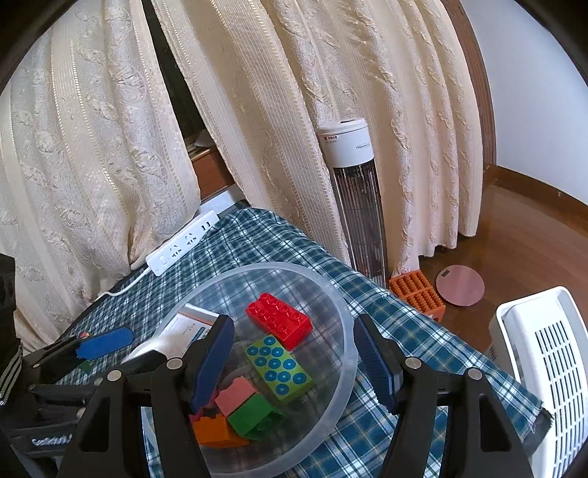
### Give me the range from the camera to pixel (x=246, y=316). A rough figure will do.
Depth: 24 cm.

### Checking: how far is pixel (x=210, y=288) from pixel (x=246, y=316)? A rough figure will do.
It comes to 6 cm.

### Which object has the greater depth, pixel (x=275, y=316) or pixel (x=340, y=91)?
Pixel (x=340, y=91) is more distant.

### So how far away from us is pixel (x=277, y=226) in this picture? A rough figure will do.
Close to 38 cm.

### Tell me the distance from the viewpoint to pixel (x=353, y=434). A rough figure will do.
Looks like 12 cm.

